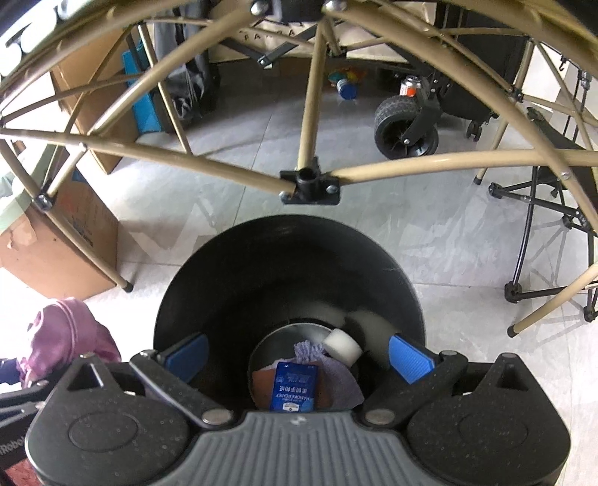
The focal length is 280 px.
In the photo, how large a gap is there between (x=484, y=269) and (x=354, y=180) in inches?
18.75

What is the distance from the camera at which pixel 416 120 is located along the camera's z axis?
53.8 centimetres

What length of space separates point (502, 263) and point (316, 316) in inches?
17.92

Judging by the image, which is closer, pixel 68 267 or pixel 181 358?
pixel 181 358

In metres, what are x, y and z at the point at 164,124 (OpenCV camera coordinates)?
(-0.470, -0.501, 0.783)

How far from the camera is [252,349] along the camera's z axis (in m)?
0.455

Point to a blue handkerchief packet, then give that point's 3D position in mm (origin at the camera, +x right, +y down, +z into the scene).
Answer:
[295, 387], at (-6, 152, 336)

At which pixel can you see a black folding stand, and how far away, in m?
(528, 232), 0.439 m

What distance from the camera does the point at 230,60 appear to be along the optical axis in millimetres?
544

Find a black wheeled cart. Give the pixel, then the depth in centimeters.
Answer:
[407, 127], 58.2 centimeters

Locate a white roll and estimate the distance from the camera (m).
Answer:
[342,348], 0.402 m

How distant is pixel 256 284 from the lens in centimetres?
33.0

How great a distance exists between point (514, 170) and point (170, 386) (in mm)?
1014

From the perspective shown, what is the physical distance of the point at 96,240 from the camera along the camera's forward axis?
1.657 ft

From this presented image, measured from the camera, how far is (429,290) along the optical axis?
50.3cm

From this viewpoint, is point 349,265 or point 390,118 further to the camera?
point 390,118

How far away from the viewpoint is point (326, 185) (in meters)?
0.214

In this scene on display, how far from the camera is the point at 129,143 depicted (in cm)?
18.6

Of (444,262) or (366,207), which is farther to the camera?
(366,207)

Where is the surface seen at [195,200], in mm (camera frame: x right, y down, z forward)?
(-265, -175, 653)

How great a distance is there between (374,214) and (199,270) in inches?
17.78
